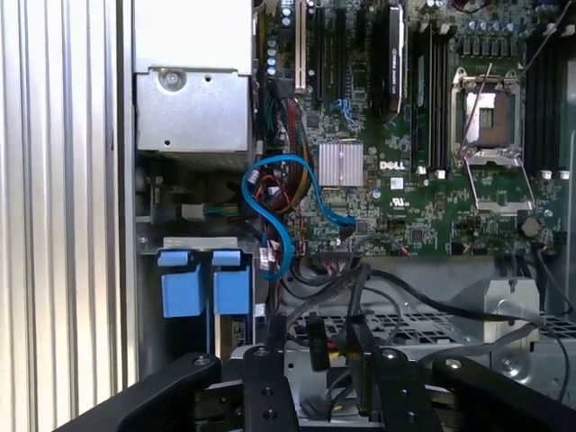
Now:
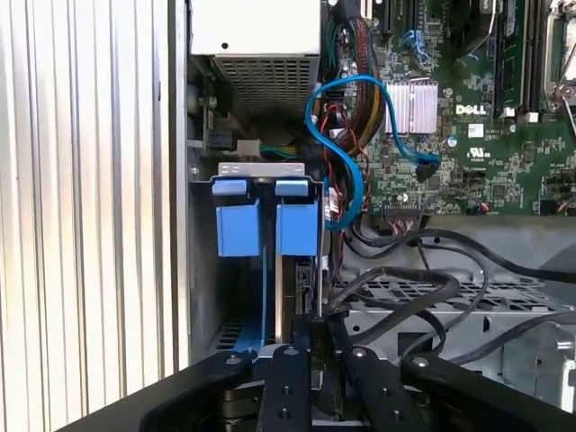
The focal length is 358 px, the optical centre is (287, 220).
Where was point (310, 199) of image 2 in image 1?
[242, 267]
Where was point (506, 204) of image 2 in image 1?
[423, 246]
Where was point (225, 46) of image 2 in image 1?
[167, 143]
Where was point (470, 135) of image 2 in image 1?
[392, 187]
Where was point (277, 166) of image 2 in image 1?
[214, 240]
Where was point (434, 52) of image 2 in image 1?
[360, 116]
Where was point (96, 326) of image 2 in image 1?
[49, 367]
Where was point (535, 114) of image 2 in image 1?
[443, 172]
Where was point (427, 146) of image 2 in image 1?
[355, 196]
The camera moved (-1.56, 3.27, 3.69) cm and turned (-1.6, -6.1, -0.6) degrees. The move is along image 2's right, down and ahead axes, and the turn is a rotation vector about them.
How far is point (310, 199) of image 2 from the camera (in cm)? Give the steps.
Same point in image 1: (242, 267)
Lens distortion: small
Corrected for the turn = (242, 267) rotated by (1.6, 6.1, 0.6) degrees = (280, 256)
Parallax in y = 256 - 199 = 57 px
Pixels from centre = 256 - 220 = 36 px
Depth = (focal length · move down - pixels from centre · move ahead) / parallax = (358 · 3.27 - 36 · 3.69) / 57 = (1170.66 - 132.84) / 57 = 1037.82 / 57 = 18.2 cm
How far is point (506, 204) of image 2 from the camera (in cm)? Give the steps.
Same point in image 1: (423, 246)
Lens distortion: small
Corrected for the turn = (423, 246) rotated by (1.6, 6.1, 0.6) degrees = (468, 239)
Parallax in x = 468 - 506 = -38 px
Pixels from centre = 468 - 287 = 181 px
Depth = (focal length · move right - pixels from centre · move ahead) / parallax = (358 · (-1.56) - 181 · 3.69) / (-38) = (-558.48 - 667.89) / (-38) = -1226.37 / (-38) = 32.3 cm
